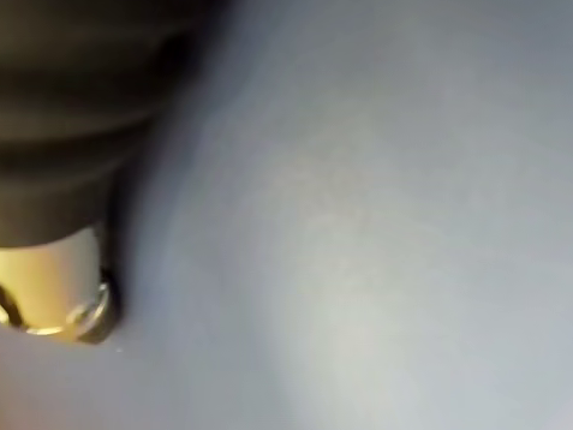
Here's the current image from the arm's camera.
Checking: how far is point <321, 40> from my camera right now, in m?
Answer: about 0.082 m
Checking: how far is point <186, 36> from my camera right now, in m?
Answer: about 0.084 m
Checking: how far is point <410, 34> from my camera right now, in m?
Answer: about 0.073 m
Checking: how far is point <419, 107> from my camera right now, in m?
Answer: about 0.076 m
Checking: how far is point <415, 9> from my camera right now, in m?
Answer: about 0.072 m
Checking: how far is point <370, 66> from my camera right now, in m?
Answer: about 0.079 m
